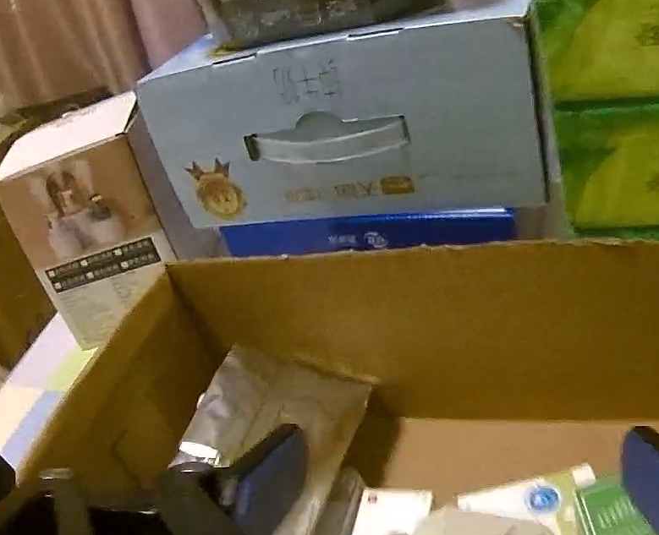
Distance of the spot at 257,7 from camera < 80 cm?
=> yes
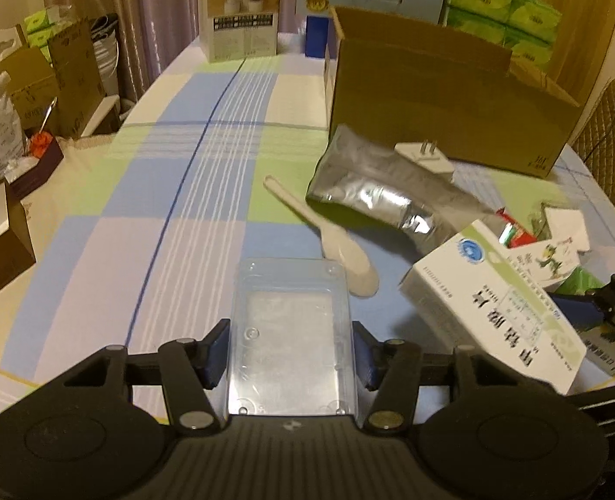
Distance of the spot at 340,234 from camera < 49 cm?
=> yes
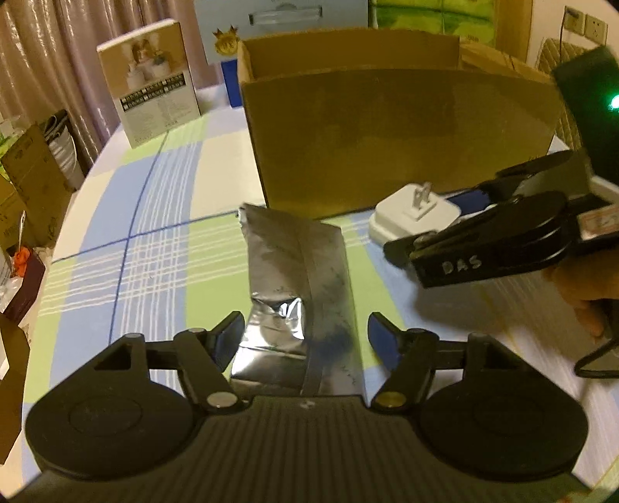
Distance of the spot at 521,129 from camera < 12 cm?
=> no
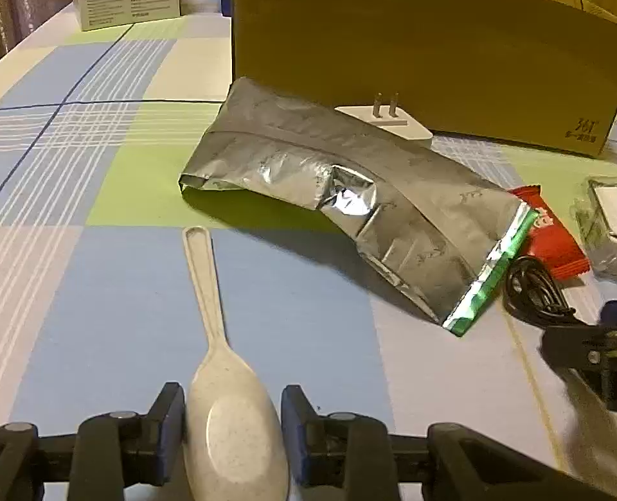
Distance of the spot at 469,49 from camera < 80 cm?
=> yes
